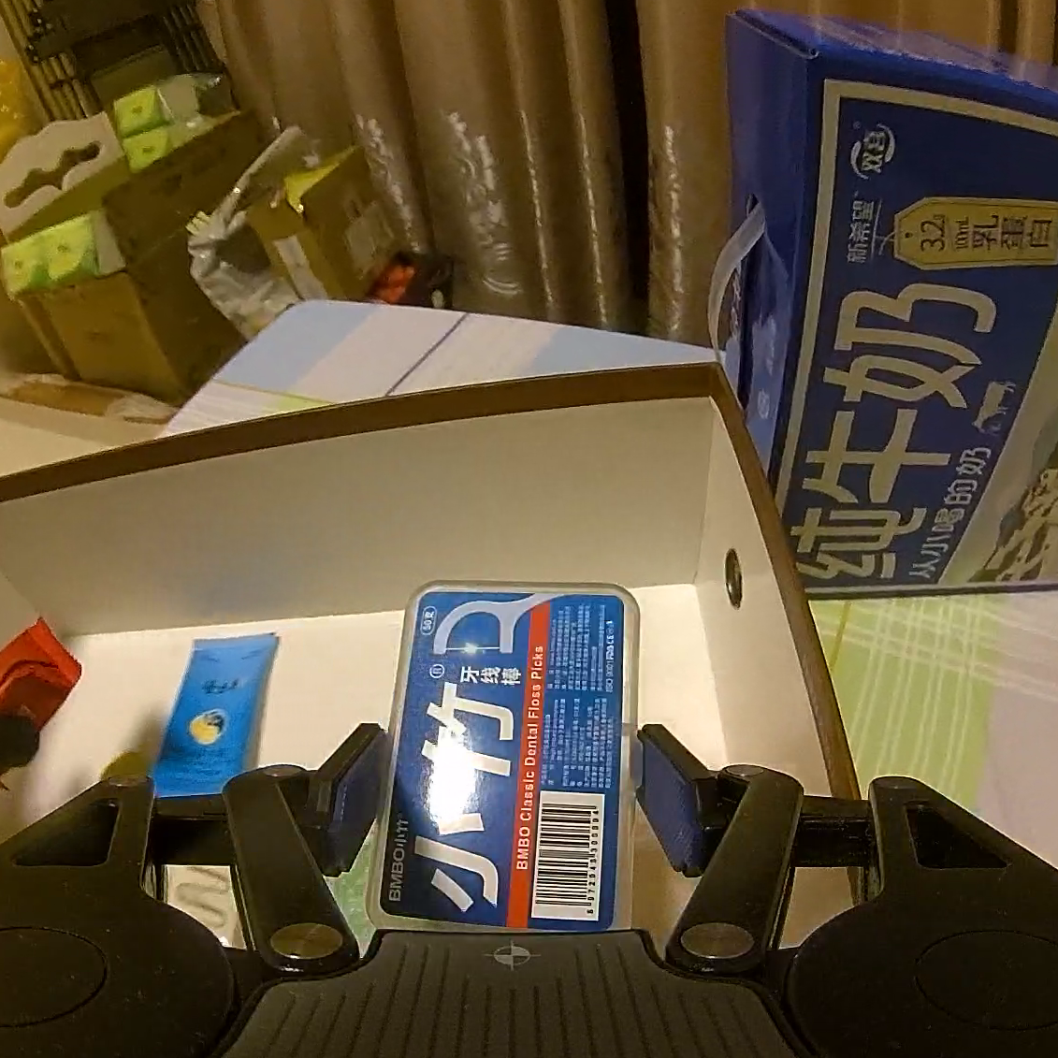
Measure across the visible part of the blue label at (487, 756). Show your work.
Real span: about 4.3 cm
Edge pixels: (396, 752), (621, 764)
Span in pixels = sqrt((621 - 396)^2 + (764 - 752)^2) = 225 px
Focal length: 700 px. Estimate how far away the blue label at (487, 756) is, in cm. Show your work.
Depth = focal length * real span / span in pixels = 700 * 4.3 / 225 = 13.4 cm
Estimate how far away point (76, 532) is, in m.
0.269
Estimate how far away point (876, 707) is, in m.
0.259
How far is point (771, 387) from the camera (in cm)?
22.0
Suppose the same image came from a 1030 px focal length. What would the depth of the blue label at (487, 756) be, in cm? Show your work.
Depth = focal length * real span / span in pixels = 1030 * 4.3 / 225 = 19.7 cm
